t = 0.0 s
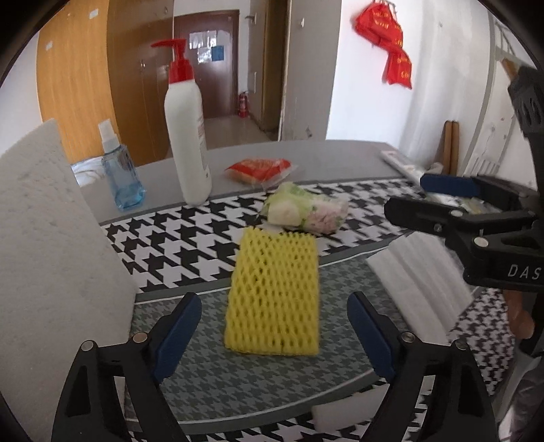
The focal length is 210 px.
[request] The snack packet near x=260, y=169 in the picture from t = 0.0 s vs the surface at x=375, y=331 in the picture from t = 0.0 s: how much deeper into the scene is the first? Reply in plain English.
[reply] 19.5cm, approximately.
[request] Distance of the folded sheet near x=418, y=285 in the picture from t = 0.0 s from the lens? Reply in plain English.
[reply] The folded sheet near x=418, y=285 in the picture from t = 0.0 s sits about 16.6cm away.
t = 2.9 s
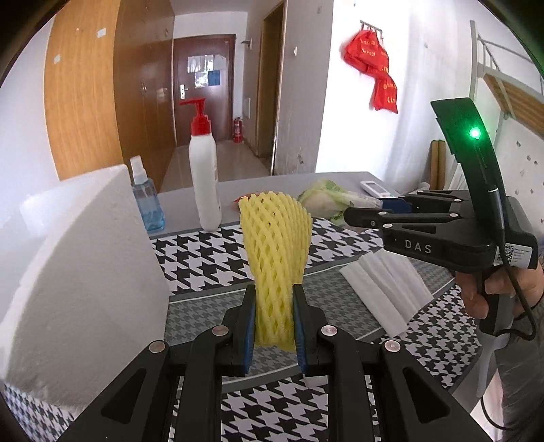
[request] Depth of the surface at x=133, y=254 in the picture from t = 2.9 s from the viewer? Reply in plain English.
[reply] It's 14.5cm away.
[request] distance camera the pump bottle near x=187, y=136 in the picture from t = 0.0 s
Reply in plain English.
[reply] Close to 18.3cm.
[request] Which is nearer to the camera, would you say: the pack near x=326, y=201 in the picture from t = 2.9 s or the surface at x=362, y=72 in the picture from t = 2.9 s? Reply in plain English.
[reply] The closer one is the pack near x=326, y=201 in the picture from t = 2.9 s.
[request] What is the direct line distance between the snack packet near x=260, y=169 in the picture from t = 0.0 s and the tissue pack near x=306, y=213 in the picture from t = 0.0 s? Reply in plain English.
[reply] I get 10.5cm.
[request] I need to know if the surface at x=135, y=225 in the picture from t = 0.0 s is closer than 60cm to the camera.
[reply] yes
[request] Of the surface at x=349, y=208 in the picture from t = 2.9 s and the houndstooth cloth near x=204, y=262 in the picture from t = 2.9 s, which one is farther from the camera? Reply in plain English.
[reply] The houndstooth cloth near x=204, y=262 in the picture from t = 2.9 s is the farther one.
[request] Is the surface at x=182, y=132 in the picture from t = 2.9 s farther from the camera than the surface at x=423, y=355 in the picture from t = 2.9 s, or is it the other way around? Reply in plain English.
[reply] Farther: the surface at x=182, y=132 in the picture from t = 2.9 s
